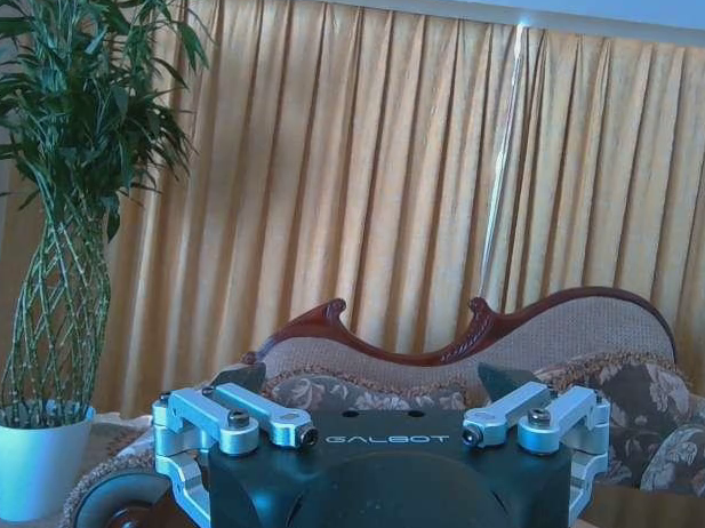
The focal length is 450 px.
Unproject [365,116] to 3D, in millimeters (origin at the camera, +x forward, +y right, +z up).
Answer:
(2335, 64, 766)

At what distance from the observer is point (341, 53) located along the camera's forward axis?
91.83 inches

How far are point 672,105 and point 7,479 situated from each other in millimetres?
3388

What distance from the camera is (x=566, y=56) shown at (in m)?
2.348

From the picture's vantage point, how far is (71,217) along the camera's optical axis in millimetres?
1642

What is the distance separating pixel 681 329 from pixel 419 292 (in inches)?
54.69

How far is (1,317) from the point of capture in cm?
231.6

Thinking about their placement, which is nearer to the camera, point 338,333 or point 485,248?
point 338,333

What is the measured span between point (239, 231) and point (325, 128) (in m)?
0.698

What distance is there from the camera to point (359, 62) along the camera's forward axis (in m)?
2.335

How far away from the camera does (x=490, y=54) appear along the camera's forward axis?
2.315 meters

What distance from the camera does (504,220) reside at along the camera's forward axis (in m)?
2.327

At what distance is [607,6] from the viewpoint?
1.978 meters

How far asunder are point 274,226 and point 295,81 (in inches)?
29.97

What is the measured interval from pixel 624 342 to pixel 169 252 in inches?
83.82

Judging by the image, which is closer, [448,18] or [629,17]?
[629,17]

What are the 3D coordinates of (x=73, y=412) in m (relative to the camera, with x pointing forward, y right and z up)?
(1.702, -1.070, -0.568)

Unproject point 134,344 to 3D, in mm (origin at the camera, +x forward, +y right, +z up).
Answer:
(2321, -1136, -419)

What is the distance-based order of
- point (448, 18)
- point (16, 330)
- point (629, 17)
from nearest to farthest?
point (16, 330) → point (629, 17) → point (448, 18)

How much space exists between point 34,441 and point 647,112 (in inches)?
122.65

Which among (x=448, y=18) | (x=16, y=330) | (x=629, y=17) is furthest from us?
(x=448, y=18)

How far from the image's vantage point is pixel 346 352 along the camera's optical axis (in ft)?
5.766

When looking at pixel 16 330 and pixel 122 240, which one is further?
pixel 122 240
